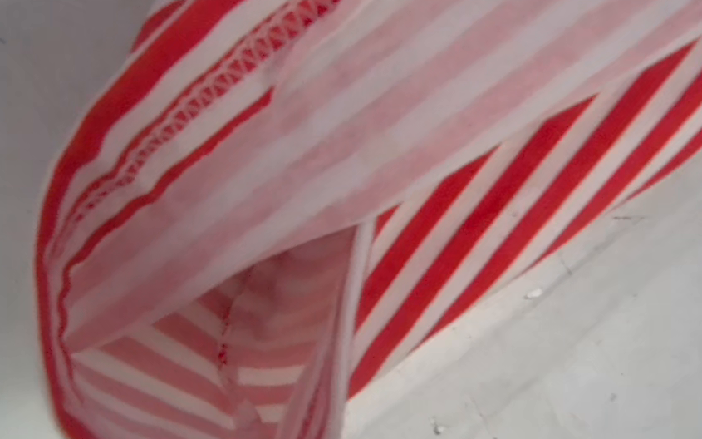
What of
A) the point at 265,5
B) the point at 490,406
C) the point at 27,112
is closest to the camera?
the point at 265,5

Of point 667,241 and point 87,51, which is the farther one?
point 667,241

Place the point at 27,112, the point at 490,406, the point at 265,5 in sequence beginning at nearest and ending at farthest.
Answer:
the point at 265,5
the point at 27,112
the point at 490,406

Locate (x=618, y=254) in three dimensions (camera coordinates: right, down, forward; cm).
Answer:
(6.8, 0.8, 15.5)

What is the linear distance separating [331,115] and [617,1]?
0.166 feet

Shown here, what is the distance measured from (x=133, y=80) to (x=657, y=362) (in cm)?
15.5

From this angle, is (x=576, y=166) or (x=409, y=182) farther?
(x=576, y=166)

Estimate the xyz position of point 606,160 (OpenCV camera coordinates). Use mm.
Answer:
(54, -12, 128)

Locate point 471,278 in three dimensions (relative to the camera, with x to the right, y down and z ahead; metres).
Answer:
(0.025, 0.012, 0.126)

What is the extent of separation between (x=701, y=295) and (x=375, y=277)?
10.2cm

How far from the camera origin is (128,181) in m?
0.091

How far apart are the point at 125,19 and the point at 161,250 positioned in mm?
48

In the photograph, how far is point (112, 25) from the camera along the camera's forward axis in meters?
0.110

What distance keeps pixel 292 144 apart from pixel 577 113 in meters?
0.063

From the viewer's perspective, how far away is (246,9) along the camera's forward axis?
87 mm

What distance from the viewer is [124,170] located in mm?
89

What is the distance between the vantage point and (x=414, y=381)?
0.149m

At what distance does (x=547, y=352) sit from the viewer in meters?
0.157

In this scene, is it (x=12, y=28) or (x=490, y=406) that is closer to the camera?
(x=12, y=28)

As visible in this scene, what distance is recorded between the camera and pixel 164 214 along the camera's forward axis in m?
0.094

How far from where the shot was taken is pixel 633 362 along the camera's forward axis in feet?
0.542

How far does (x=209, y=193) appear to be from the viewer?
9.4cm

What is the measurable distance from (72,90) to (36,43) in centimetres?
1.1
